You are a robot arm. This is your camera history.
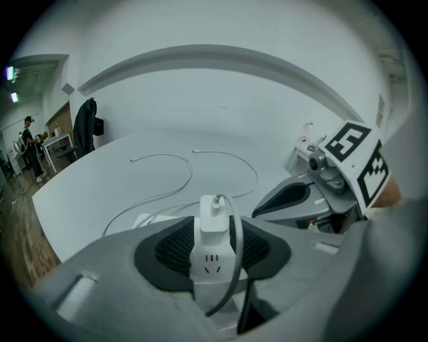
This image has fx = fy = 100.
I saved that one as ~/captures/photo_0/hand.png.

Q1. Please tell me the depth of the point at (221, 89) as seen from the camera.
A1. Seen from the camera, the point at (221, 89) lies at a depth of 76.0 cm.

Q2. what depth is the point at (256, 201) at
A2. Along the camera's viewing axis, the point at (256, 201) is 22.7 cm out.

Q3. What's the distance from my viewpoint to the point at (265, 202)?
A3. The range from the camera to the point at (265, 202) is 14.2 cm.

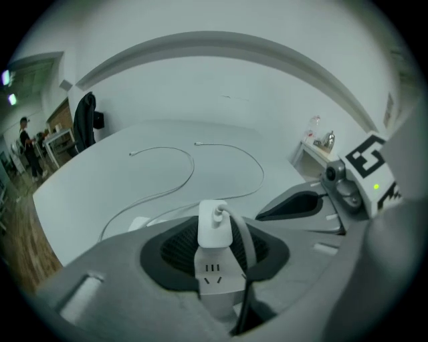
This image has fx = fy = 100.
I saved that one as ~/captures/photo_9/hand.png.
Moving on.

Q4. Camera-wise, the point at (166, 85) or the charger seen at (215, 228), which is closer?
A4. The point at (166, 85) and the charger seen at (215, 228) differ in depth, and the closer of them is the charger seen at (215, 228).

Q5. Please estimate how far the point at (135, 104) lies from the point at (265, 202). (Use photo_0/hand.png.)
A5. The Euclidean distance from the point at (135, 104) to the point at (265, 202) measures 141.7 cm.

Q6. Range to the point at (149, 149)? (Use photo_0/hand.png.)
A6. The point at (149, 149) appears at a camera distance of 41.8 cm.

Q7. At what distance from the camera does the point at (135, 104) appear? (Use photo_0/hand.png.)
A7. The camera is separated from the point at (135, 104) by 84.7 cm.

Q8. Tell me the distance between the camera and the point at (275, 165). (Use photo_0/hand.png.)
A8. The point at (275, 165) has a depth from the camera of 41.9 cm.

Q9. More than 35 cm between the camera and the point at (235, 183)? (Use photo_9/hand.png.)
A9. nope

